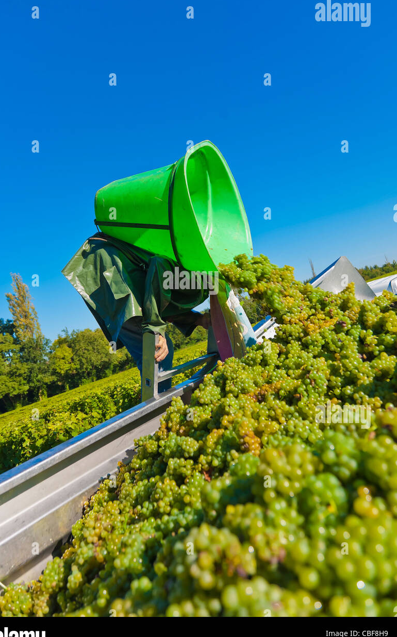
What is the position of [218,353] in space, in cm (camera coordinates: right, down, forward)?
(20, 35, 338)

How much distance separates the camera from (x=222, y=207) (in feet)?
11.8

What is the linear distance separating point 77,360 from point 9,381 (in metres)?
6.37

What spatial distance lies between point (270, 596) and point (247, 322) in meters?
2.63

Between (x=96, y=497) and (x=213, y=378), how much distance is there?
82cm

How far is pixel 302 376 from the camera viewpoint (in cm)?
168

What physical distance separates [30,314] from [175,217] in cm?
4160

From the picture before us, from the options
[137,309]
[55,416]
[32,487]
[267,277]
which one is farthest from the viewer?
[55,416]

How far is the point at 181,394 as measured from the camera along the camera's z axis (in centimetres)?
240

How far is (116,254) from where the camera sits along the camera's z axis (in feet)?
9.24

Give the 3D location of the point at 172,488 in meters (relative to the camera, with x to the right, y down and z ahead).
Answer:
(-0.10, 0.64, 1.28)

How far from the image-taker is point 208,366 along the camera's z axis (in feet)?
10.7

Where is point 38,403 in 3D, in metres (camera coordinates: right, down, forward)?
(-6.84, 3.62, 14.12)

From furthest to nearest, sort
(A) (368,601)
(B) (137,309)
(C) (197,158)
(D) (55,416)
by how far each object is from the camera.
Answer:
(D) (55,416) > (C) (197,158) > (B) (137,309) > (A) (368,601)

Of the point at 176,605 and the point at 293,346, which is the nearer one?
the point at 176,605

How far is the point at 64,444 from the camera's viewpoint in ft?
5.30

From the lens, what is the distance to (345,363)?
160 cm

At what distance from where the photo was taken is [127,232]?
9.35 ft

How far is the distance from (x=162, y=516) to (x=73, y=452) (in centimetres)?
59

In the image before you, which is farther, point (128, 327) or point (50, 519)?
point (128, 327)

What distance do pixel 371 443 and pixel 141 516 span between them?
950mm

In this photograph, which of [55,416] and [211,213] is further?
[55,416]

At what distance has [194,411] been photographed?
167 centimetres
